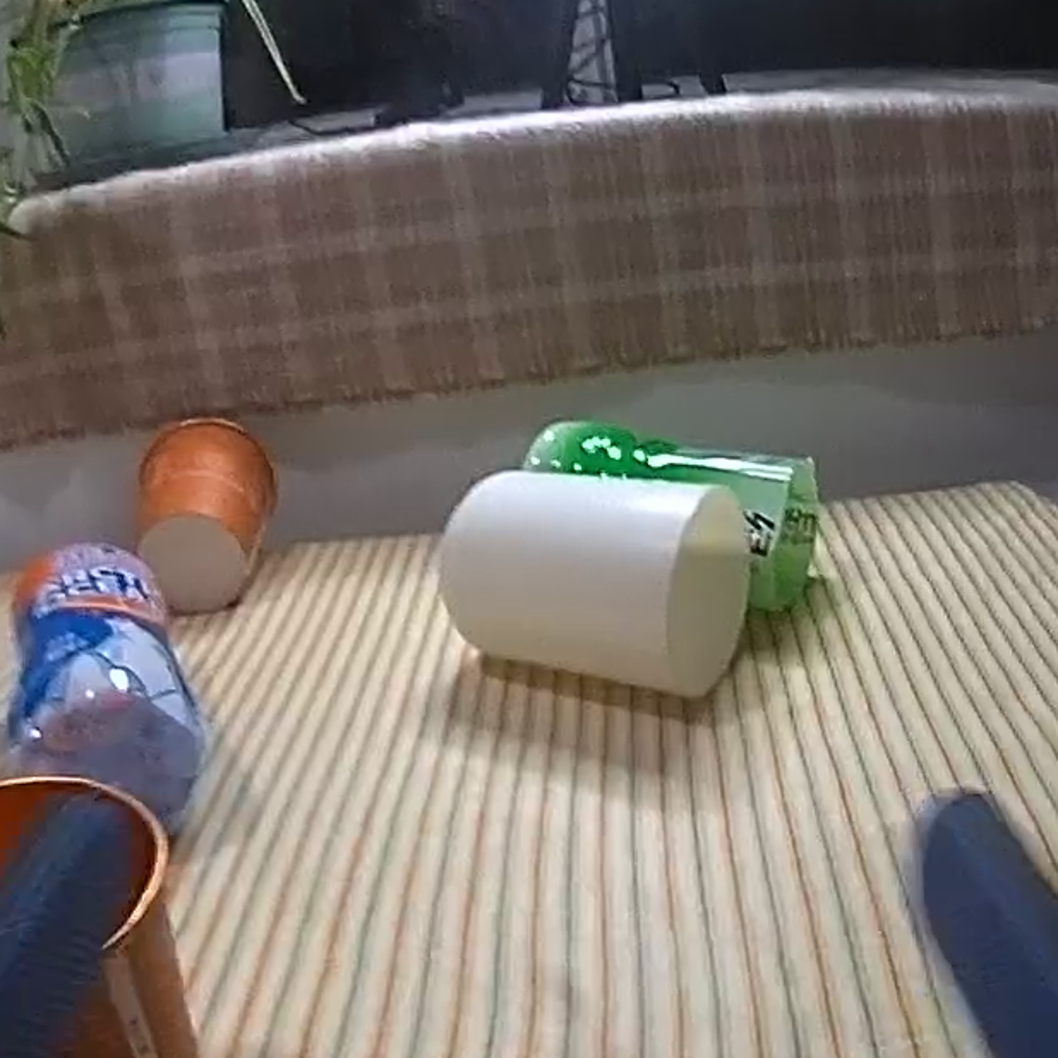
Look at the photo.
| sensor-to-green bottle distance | 39 cm. |
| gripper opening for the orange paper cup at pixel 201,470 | 6 cm. |
